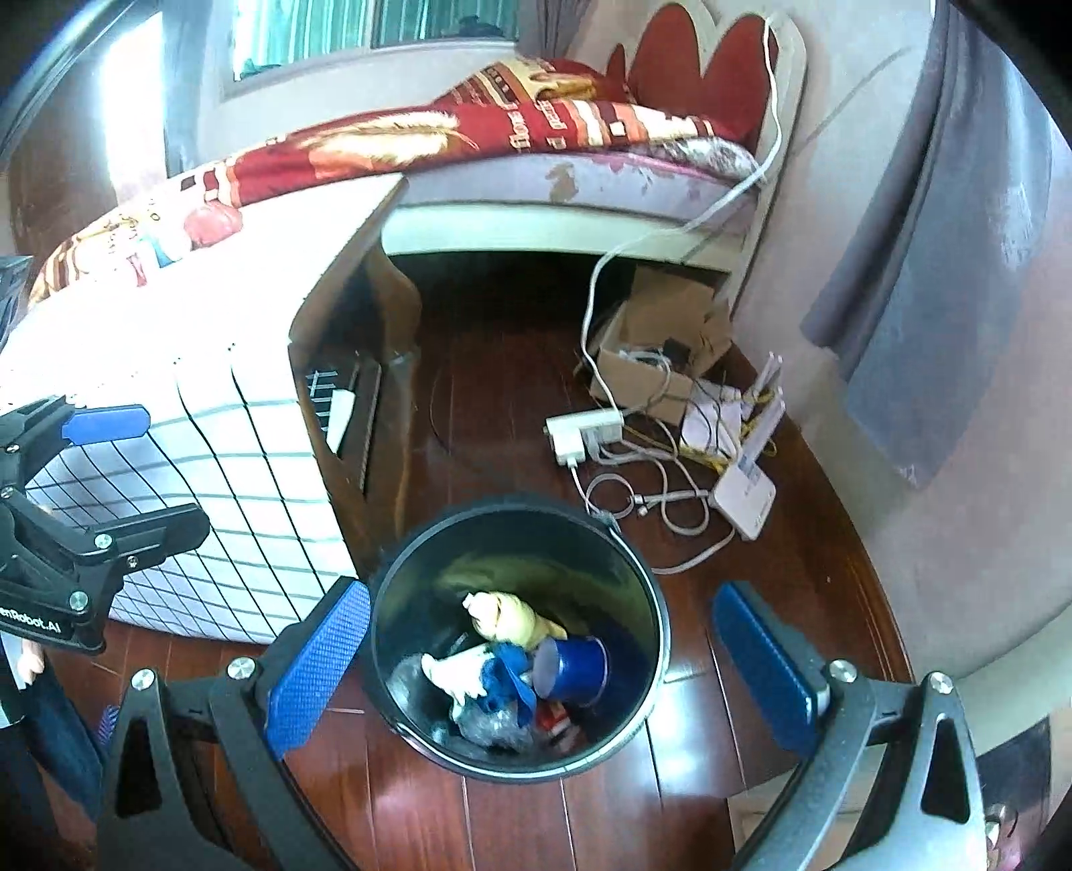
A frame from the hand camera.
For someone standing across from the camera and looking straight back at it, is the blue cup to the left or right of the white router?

Right

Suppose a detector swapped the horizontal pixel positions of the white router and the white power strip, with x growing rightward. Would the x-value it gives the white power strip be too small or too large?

Too large

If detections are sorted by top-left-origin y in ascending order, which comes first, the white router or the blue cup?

The white router

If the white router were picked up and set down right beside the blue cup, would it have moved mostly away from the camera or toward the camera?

Toward the camera

